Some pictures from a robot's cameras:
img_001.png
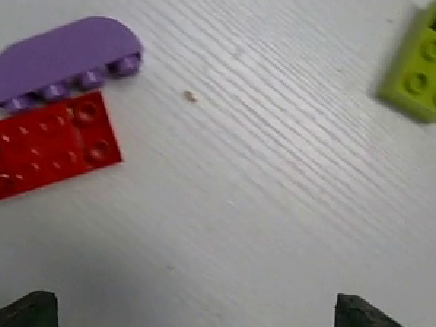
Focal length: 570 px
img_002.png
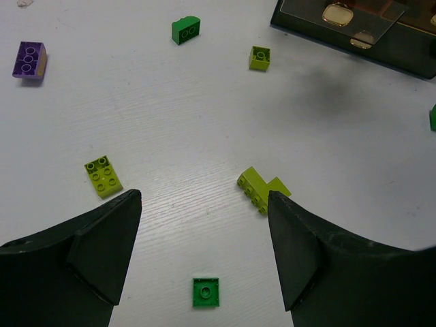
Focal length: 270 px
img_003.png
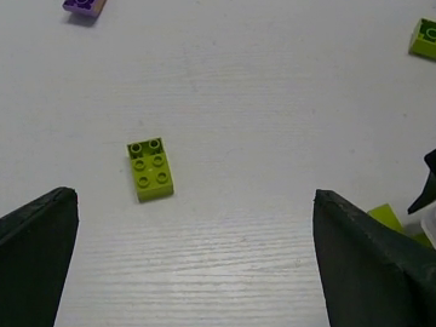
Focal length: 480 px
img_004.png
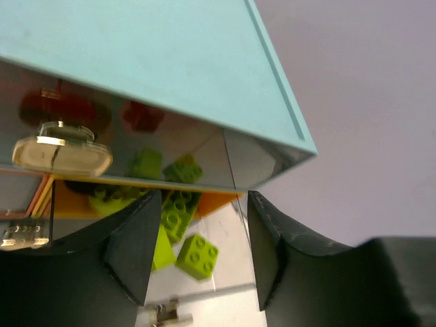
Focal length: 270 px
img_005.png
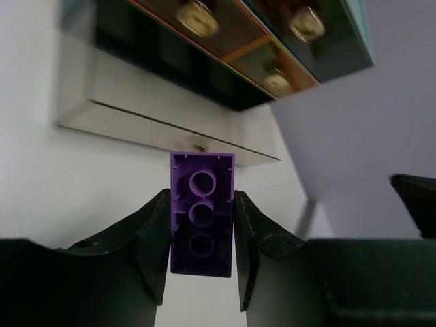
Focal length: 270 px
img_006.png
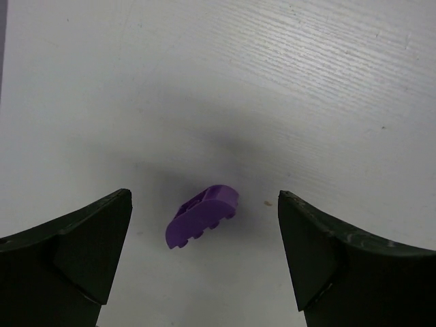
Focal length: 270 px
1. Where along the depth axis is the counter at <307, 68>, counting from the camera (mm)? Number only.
188
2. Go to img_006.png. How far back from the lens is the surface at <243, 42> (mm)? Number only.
191
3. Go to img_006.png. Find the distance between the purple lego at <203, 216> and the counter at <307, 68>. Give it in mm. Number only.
130
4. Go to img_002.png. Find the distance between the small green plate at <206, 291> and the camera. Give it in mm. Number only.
320
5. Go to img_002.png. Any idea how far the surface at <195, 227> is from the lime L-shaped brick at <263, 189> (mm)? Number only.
104
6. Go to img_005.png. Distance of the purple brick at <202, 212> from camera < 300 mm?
Yes.
